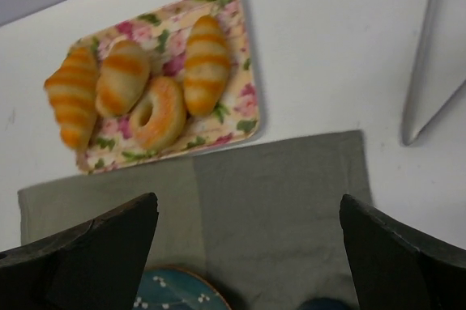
Q1. What's the physical length of the bread seen at <125, 70>?
A1. 9.8cm

Q2. How wide is the bread seen at <125, 70>, so I know how far to open the claw?
A2. 5.5cm

Q3. Estimate the real-world distance between the bread seen at <125, 70> and the blue plate seen at <173, 299>.
A3. 29.7cm

